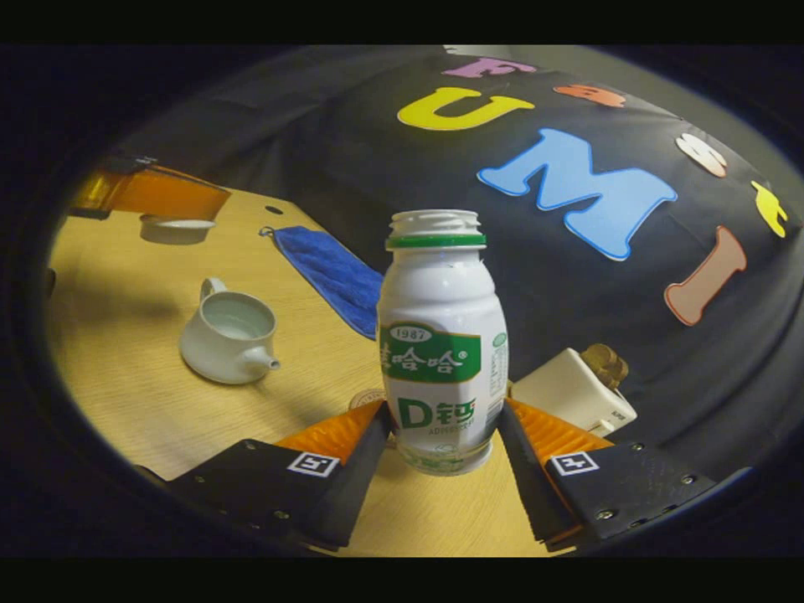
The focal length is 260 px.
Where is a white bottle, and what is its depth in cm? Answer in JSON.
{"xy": [443, 333], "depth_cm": 9.4}
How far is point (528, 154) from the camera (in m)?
0.382
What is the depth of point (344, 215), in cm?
56.8
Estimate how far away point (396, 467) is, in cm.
19.5
